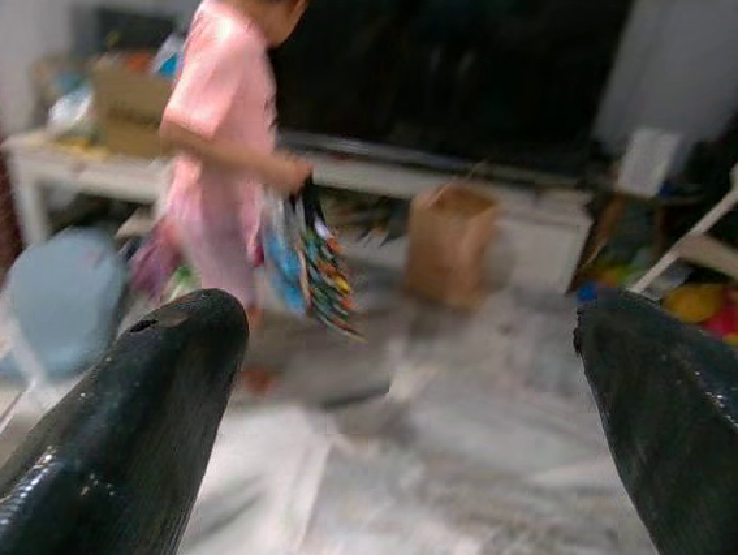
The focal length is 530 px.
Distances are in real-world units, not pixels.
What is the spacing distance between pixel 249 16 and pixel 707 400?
0.94m

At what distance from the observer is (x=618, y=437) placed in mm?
87

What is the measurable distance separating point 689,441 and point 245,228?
97.7 centimetres

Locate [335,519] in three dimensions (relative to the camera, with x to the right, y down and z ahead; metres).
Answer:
(-0.066, 0.464, 1.000)

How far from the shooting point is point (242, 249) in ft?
3.30

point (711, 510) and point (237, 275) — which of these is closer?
point (711, 510)

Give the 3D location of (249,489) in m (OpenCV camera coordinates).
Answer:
(-0.241, 0.424, 1.043)

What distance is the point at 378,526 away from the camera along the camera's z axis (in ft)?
3.26

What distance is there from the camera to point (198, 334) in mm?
75

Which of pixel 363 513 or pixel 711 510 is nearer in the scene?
pixel 711 510

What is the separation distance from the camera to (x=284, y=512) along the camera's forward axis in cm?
100.6

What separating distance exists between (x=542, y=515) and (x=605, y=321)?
109.7 cm

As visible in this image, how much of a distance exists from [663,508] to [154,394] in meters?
0.07

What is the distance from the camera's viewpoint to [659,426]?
2.92 inches

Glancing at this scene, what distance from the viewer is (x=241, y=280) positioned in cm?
103.1

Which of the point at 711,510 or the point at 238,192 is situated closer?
the point at 711,510

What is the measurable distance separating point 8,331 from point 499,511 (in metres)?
1.04

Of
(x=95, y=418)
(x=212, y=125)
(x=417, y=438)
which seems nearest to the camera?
(x=95, y=418)

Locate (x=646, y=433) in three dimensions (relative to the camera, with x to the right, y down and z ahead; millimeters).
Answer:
(41, 23, 77)

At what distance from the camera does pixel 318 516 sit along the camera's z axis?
100.3 cm

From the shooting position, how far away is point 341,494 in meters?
1.05

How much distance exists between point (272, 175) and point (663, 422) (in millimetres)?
813

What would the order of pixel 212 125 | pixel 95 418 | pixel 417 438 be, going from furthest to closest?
pixel 417 438 → pixel 212 125 → pixel 95 418
